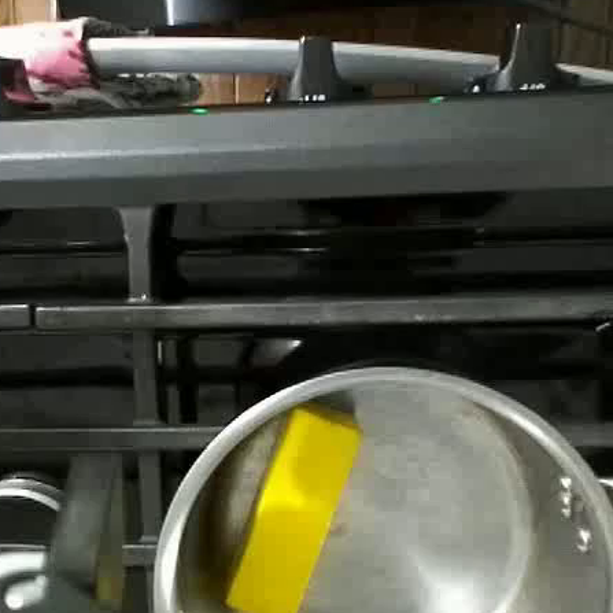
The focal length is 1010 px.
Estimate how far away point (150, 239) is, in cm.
40.5
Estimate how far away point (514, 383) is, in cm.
44.2
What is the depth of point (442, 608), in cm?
41.1
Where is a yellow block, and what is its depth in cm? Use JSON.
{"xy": [296, 514], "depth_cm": 37.9}
